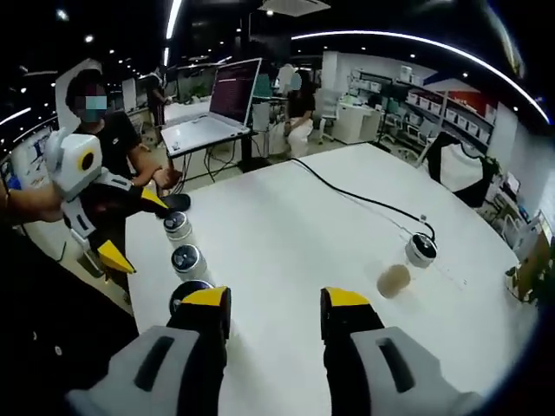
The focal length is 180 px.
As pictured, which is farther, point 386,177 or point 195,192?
point 386,177

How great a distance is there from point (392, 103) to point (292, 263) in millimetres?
3608

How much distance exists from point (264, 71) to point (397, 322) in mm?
1897

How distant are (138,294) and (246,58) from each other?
73.54 inches

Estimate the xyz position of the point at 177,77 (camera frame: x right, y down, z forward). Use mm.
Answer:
(-2147, -2867, 2819)

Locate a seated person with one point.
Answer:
(108, 139)

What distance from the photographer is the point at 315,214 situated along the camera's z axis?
1.394 ft

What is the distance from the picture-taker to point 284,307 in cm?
25.2

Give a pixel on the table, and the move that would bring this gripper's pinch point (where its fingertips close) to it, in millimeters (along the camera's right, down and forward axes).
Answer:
(286, 234), offset (12, -1, 245)

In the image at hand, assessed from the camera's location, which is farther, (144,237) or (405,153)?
(405,153)

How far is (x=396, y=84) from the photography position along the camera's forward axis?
85.95 inches

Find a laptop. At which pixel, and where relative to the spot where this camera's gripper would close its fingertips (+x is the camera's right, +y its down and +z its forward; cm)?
(217, 113), offset (-24.8, -44.4, 52.2)

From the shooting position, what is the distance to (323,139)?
9.980 ft

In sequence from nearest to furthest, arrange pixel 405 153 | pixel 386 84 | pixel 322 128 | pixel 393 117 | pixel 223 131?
pixel 223 131, pixel 322 128, pixel 386 84, pixel 405 153, pixel 393 117

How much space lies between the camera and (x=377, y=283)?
0.908ft

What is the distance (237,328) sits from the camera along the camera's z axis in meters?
0.22

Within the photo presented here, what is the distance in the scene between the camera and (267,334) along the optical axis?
0.21m

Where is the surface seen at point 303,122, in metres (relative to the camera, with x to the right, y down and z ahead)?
(0.322, -0.983, 1.928)

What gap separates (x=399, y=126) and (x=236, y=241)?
181.51 inches

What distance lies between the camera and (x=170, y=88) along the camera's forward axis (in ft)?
9.56
